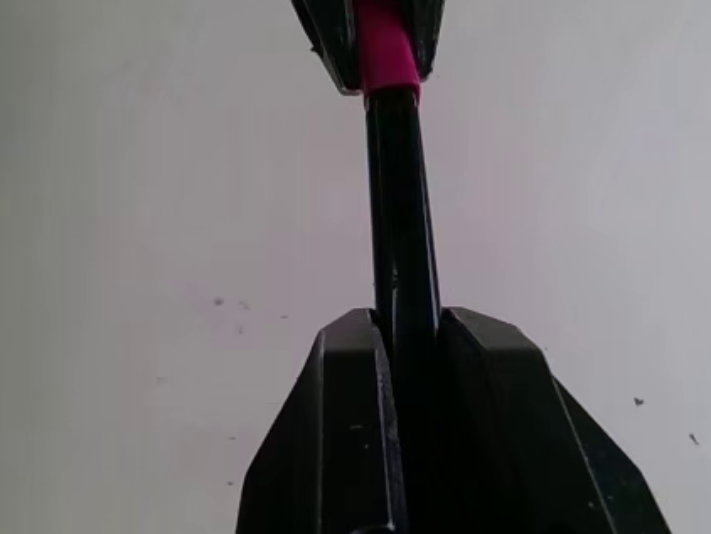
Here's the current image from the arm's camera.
### How far into the scene is point <179, 396>, counting from the camera? Answer in a sentence.
The distance between the lens and point <179, 396> is 16.5 centimetres.

### Locate the cap and estimate the distance from the camera (centimetres).
<379, 41>, 11.3 centimetres

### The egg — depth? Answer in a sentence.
I can't answer that: there isn't an egg in the photo.

